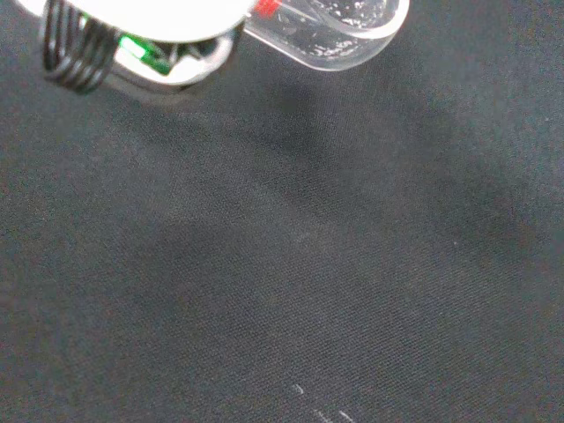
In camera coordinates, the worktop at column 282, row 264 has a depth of 6.1 in.
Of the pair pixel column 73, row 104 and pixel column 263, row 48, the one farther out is pixel column 263, row 48.
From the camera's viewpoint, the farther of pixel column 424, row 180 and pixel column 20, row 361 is pixel column 424, row 180.
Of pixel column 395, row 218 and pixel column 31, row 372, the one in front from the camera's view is pixel column 31, row 372.
